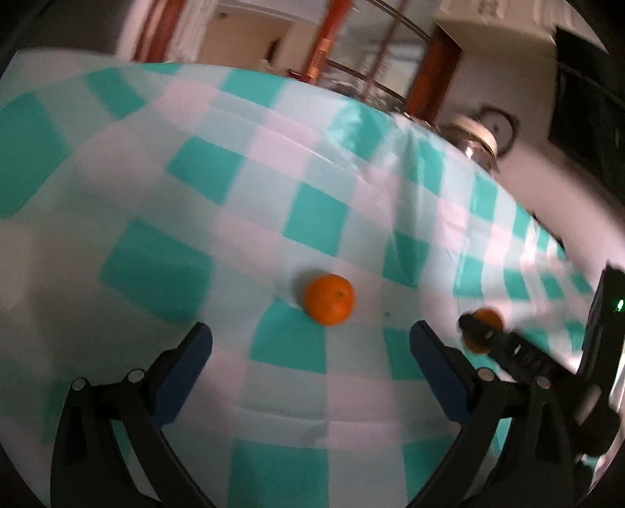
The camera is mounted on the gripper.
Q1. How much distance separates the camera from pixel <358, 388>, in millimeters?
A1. About 153 mm.

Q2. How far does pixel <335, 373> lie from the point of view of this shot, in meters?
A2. About 0.158 m.

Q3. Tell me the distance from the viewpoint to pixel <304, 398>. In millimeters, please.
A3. About 136 mm.

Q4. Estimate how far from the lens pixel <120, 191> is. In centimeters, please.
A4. About 10.3 cm.

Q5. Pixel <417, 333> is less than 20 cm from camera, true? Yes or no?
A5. Yes.

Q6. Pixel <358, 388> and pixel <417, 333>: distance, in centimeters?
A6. About 8.0 cm.

